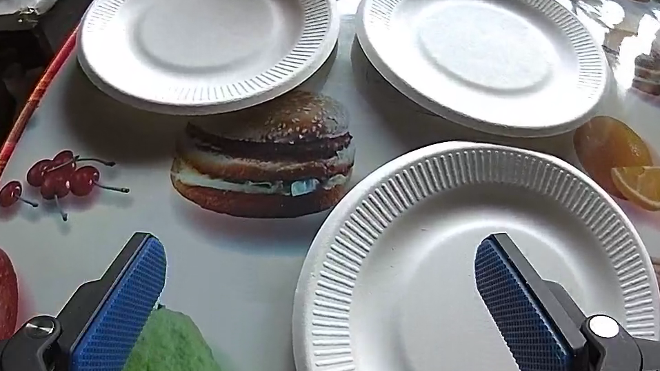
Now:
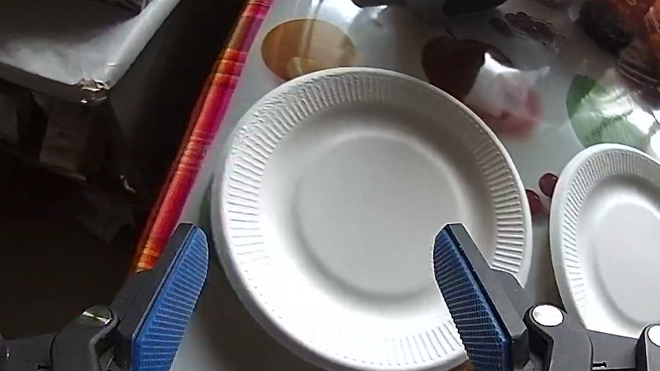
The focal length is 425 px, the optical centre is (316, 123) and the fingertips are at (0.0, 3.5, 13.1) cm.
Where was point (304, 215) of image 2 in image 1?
[144, 32]
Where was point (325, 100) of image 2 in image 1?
out of view
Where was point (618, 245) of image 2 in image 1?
[453, 32]
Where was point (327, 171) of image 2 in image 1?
[166, 7]
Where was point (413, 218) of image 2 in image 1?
[232, 24]
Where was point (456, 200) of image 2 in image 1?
[271, 11]
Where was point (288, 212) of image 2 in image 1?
[132, 31]
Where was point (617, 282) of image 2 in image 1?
[454, 57]
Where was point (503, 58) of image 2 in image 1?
out of view
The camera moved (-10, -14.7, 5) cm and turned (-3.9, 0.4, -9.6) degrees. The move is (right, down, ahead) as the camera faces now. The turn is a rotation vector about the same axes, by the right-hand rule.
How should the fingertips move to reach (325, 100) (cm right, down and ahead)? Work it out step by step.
Same point in image 1: out of view, so can't triangulate
Depth ≈ 24.6 cm
Right of the camera = (x - centre x) * depth / focal length = (325 - 316) * 24.6 / 425 = 0.5 cm
Down from the camera = (y - centre y) * depth / focal length = (100 - 123) * 24.6 / 425 = -1.3 cm
From the fingertips = (right, down, depth) - fingertips = (0.5, -1.3, 24.6) - (0.0, 3.5, 13.1) = (0.5, -4.8, 11.5) cm
Would the fingertips close on that exact spot? no
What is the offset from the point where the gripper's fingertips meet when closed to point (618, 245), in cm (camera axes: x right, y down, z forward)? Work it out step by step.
Same point in image 1: (453, 32)
Lens distortion: too large to triangulate
Depth ≈ 22.2 cm
Right of the camera ≈ 20.1 cm
Down from the camera ≈ 8.2 cm
From the fingertips = (right, down, depth) - fingertips = (20.1, 8.2, 22.2) - (0.0, 3.5, 13.1) = (20.1, 4.7, 9.1) cm
Would the fingertips close on that exact spot? no
